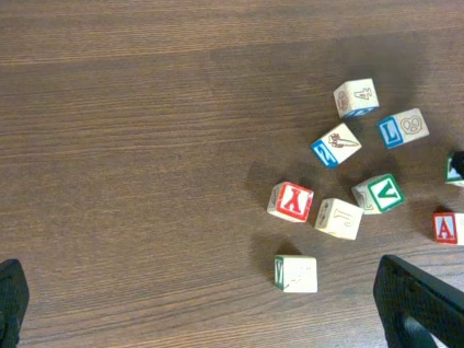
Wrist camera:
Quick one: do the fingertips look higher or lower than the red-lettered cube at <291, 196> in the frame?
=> lower
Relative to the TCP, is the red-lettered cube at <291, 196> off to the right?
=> yes
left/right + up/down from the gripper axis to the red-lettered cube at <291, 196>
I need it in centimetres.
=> right by 8.2cm and down by 11.1cm
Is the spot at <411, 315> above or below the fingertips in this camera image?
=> below
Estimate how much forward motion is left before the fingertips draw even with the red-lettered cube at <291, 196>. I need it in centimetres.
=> 20.9cm
